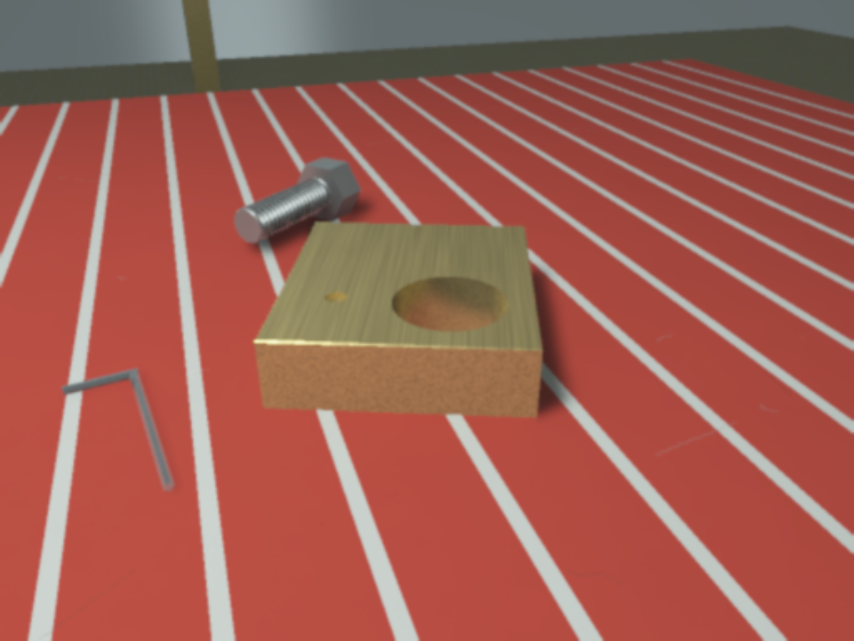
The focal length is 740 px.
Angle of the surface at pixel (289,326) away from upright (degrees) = 90
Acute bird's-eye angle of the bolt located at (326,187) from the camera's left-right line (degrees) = 58
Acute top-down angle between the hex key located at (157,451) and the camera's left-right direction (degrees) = 63
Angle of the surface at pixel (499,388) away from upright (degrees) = 0
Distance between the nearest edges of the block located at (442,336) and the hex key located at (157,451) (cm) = 3.7
